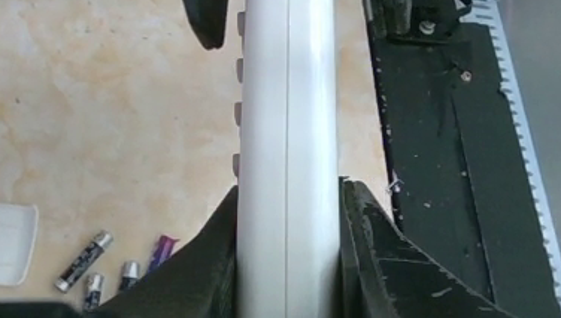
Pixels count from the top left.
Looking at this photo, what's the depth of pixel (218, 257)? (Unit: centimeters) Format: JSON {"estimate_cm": 9.9}
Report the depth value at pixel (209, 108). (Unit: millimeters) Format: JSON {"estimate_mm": 467}
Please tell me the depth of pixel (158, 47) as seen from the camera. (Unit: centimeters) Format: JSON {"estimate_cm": 47.7}
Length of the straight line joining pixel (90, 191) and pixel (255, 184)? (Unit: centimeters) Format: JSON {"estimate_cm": 33.9}
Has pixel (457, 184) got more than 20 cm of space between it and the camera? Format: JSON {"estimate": true}
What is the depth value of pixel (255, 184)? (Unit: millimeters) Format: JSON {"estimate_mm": 103}
